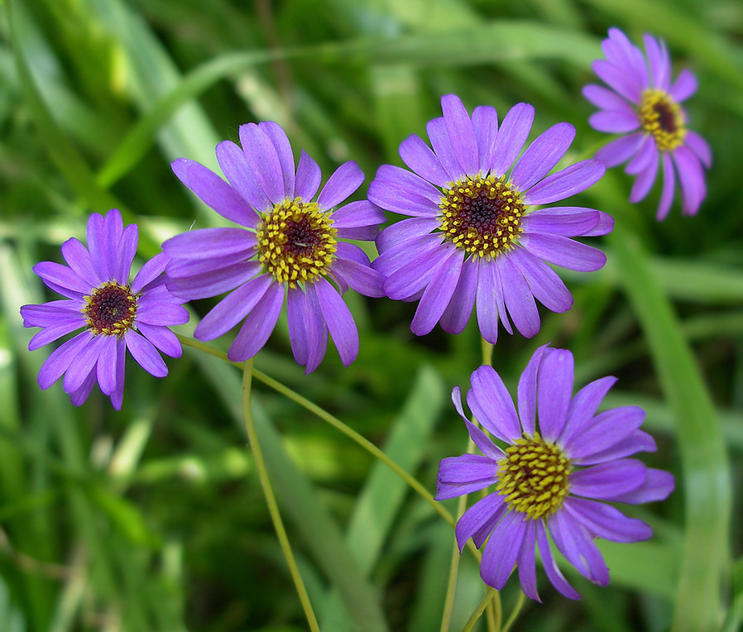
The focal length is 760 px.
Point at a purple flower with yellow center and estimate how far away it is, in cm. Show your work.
Position in the image: (550, 472)
Opposite edges: (538, 599), (545, 346)
Size in pixels = sqrt((545 - 538)^2 + (599 - 346)^2) = 253 px
True size: about 2.5 cm
Depth = focal length * true size / size in pixels = 760 * 2.5 / 253 = 7.5 cm
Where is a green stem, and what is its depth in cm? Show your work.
Position in the image: (337, 426)
Opposite edges: (176, 334), (479, 553)
Size in pixels = sqrt((479 - 176)^2 + (553 - 334)^2) = 374 px
True size: about 3.6 cm
Depth = focal length * true size / size in pixels = 760 * 3.6 / 374 = 7.3 cm
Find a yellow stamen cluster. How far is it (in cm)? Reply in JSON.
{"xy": [296, 241], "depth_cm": 7.7}
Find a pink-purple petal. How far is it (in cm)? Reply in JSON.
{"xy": [553, 392], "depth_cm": 7.5}
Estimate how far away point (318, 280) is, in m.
0.078
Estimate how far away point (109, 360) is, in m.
0.074
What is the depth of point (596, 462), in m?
0.073
